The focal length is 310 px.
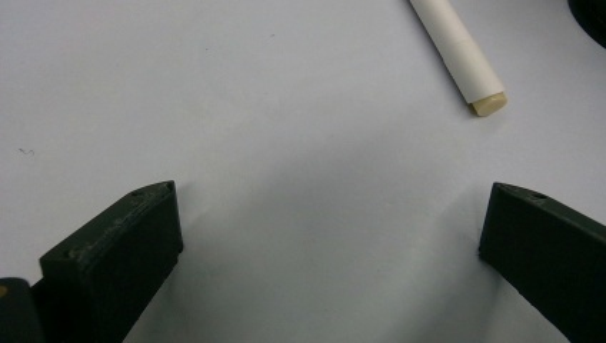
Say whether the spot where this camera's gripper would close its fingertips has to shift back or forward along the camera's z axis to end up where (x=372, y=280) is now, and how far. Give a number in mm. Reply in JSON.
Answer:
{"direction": "back", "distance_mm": 19}

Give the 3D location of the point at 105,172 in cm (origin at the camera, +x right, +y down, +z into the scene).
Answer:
(-7.1, 0.0, 11.0)

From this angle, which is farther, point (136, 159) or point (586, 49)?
point (586, 49)

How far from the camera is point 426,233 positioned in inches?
3.94

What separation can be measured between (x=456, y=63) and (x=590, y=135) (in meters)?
0.056

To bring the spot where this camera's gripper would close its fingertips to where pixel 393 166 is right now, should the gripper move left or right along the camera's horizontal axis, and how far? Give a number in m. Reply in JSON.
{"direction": "right", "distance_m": 0.023}

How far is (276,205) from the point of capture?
105 millimetres

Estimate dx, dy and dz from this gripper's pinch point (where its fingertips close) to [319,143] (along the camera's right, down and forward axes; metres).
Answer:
(-0.004, -0.018, 0.001)

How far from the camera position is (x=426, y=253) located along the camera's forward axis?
0.320 ft

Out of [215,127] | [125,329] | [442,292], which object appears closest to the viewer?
[125,329]

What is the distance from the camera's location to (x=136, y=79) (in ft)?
0.420

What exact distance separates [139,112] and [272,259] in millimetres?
78

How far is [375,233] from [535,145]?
7.1 centimetres

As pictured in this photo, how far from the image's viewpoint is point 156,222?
2.93 inches

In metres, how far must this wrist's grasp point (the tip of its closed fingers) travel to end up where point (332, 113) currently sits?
0.031

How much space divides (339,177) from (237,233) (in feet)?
0.128

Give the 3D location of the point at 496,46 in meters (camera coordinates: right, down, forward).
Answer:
(0.085, -0.055, 0.136)

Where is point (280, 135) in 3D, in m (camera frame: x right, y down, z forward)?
(-0.008, -0.014, 0.116)

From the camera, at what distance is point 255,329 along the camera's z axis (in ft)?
0.289

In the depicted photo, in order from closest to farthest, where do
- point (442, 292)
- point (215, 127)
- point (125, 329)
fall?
point (125, 329) → point (442, 292) → point (215, 127)

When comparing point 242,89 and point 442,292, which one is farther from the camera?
point 242,89

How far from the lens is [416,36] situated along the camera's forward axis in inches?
5.44

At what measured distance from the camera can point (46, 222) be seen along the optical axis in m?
0.102

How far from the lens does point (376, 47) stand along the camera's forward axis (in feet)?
0.444

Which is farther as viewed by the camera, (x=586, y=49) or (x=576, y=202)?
(x=586, y=49)

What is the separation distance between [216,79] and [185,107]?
0.018 meters

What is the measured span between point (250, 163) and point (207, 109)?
0.030 metres
